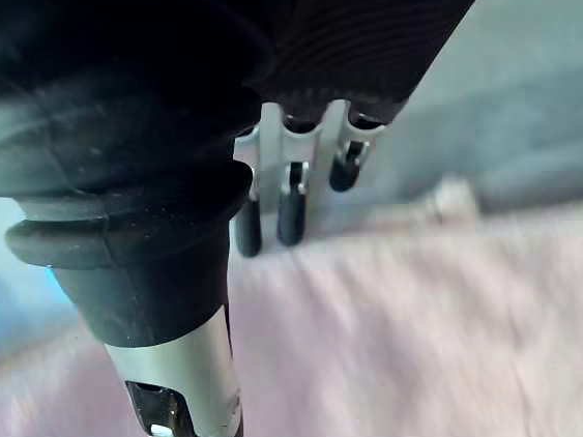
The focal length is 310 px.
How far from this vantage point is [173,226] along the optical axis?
60 mm

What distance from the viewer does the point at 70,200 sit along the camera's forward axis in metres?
0.053

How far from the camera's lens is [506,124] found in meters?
0.183

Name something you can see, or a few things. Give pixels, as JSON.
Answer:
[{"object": "towel", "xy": [410, 354]}]

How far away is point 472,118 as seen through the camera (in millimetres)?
179

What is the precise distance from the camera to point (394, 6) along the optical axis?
66mm

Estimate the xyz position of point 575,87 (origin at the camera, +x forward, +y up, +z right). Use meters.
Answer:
(0.185, 0.072, 0.156)

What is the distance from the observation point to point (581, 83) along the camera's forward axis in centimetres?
18.5

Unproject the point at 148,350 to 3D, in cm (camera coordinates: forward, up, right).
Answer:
(6.7, -3.0, -3.2)

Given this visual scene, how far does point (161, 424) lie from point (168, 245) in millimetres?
47

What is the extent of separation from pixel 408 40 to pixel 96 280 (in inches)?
3.38

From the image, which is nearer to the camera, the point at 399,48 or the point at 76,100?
the point at 76,100

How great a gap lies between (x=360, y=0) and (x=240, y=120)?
0.107 ft

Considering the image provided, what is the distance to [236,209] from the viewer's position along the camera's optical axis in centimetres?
6.9

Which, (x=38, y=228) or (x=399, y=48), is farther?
(x=399, y=48)

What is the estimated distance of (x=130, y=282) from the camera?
62mm

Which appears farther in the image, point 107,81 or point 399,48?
point 399,48

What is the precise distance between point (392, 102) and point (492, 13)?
4.90 inches
